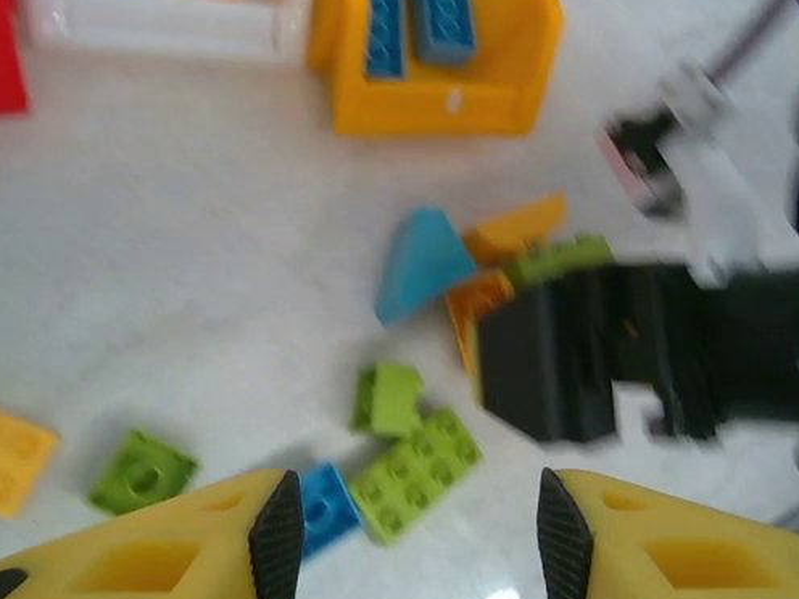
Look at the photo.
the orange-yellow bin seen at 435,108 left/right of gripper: right
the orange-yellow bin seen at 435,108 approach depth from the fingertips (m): 0.268
